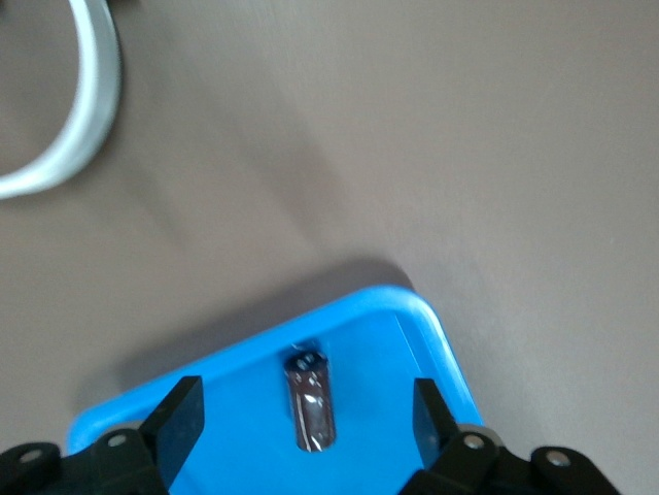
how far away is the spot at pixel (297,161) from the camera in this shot The depth is 25 cm.
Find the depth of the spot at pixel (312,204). Roughly 25 cm from the viewpoint.
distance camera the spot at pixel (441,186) Somewhere near 25 cm.
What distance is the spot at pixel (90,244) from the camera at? The camera is 26 cm from the spot at pixel (90,244).
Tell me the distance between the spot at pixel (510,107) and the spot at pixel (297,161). Roughly 13 cm.
